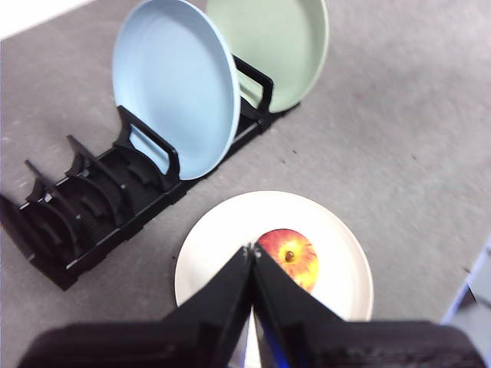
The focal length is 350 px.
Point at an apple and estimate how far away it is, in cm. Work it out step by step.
Location: (292, 251)
Edges: (271, 231), (317, 276)
Size in pixels = sqrt((317 - 271)^2 + (276 - 231)^2) = 64 px
Real size ≈ 6.1 cm
Depth = focal length * real size / size in pixels = 350 * 6.1 / 64 = 33.4 cm
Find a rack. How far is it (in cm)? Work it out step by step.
Location: (115, 183)
Edges: (18, 247), (159, 135)
Size in pixels = sqrt((159 - 18)^2 + (247 - 135)^2) = 180 px
Real size ≈ 17.7 cm
Depth = focal length * real size / size in pixels = 350 * 17.7 / 180 = 34.4 cm
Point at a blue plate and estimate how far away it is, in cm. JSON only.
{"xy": [174, 74], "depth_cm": 42.1}
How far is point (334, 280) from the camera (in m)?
0.378
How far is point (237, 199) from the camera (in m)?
0.419
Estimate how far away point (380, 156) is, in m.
0.492
